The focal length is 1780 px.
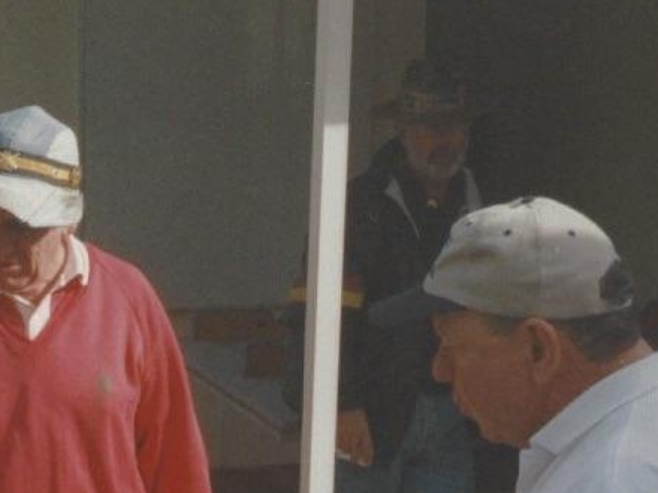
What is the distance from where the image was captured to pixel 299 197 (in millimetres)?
7710

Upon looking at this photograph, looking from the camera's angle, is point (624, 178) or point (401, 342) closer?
point (401, 342)

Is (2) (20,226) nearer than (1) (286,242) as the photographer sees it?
Yes

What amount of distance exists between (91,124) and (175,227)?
1.85 feet

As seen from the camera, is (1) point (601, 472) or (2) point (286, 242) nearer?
(1) point (601, 472)

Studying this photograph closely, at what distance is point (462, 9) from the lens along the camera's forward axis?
7.54 metres

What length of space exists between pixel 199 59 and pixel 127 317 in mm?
4174

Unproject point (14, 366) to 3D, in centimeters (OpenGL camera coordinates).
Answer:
(-60, -23, -334)

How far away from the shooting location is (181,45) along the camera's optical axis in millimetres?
7543

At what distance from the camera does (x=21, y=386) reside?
10.9ft

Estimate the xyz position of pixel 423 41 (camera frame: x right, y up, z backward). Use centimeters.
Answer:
(38, 84, -742)

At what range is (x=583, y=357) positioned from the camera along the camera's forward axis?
2272 millimetres

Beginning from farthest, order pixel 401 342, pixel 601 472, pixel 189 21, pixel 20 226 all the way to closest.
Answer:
pixel 189 21 > pixel 401 342 > pixel 20 226 > pixel 601 472

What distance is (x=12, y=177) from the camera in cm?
325

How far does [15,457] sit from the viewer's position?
3.33m

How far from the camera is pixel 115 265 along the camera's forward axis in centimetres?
354

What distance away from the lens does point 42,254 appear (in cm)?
334

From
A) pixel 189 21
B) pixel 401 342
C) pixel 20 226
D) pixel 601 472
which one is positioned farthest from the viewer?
pixel 189 21

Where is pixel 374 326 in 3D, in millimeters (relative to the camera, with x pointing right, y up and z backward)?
(123, -219, -4896)

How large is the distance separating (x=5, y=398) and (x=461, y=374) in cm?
126

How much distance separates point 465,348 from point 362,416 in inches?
103

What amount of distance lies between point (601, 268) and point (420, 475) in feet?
9.44

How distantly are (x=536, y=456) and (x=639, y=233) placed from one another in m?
5.72
